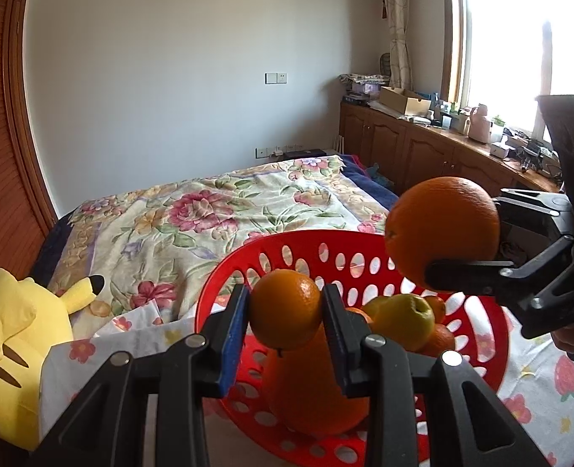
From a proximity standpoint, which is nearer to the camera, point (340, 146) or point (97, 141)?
point (97, 141)

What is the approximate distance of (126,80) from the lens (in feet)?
4.141

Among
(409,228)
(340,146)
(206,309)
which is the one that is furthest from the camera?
(340,146)

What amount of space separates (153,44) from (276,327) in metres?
1.902

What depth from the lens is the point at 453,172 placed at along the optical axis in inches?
47.31

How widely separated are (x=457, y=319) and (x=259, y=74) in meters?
1.917

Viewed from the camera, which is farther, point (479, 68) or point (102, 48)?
point (479, 68)

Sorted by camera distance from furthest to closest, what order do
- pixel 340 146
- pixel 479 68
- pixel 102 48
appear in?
pixel 340 146 → pixel 479 68 → pixel 102 48

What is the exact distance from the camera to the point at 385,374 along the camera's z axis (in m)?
0.063

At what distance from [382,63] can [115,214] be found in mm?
2296

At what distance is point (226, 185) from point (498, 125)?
158.5 centimetres

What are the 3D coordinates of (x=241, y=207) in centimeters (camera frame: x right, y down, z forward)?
(-17.7, -10.2, 100.0)

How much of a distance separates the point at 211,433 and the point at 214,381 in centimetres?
17.6

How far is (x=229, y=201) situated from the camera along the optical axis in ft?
3.371

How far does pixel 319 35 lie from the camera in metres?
1.567

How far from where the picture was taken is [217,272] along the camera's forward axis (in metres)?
0.199

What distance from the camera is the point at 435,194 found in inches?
5.29

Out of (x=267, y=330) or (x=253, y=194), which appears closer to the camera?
(x=267, y=330)

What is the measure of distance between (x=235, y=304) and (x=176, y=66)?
1.855 metres

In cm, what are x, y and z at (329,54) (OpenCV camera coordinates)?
(34.2, -143.0, 169.3)

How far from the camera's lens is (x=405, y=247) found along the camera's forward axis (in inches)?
5.57

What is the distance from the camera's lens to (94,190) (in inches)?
61.92

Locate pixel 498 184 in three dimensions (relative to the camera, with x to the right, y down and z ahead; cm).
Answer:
(104.2, -23.1, 94.2)
